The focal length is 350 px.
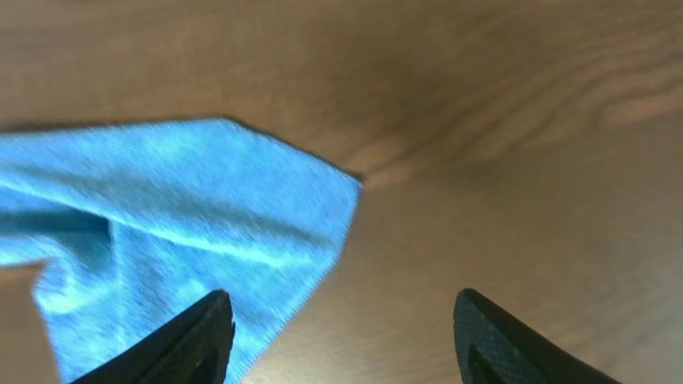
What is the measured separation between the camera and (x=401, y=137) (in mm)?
284

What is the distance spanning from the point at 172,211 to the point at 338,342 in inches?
6.35

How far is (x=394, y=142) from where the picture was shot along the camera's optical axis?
283 mm

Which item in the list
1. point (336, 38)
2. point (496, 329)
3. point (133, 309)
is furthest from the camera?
point (336, 38)

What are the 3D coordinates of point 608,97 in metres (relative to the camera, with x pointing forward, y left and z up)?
(0.282, -0.222, 0.076)

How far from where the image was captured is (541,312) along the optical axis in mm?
257

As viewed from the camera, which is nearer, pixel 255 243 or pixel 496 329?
pixel 496 329

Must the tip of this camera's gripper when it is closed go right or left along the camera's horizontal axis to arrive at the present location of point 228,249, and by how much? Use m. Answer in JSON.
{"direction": "left", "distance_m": 0.083}

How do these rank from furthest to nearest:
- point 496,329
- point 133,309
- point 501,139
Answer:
point 501,139
point 133,309
point 496,329

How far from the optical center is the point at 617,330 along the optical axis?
0.828ft

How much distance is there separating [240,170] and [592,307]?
291 mm

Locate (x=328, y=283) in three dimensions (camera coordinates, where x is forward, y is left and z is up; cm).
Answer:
(26.7, 0.8, -7.2)

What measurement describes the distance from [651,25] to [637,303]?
23.0 centimetres

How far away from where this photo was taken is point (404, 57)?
29.5 centimetres

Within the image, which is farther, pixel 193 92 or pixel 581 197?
pixel 193 92

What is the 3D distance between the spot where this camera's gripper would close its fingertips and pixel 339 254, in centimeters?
17.6

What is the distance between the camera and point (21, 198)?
27.0cm

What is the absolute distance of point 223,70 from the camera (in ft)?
0.982

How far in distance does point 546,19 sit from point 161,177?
13.79 inches

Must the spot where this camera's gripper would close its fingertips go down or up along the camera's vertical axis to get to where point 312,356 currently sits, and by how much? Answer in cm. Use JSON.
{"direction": "down", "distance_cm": 9.0}

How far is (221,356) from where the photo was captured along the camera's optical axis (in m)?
0.091

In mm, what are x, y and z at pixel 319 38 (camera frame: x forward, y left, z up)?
(301, 16, 132)

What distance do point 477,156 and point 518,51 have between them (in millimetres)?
99

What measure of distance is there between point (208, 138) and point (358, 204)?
135 millimetres

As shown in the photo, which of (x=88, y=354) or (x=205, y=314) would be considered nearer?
(x=205, y=314)

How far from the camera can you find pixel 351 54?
29.7 centimetres

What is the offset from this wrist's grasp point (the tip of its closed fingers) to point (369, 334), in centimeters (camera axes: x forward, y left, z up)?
(16.5, -2.4, -7.4)
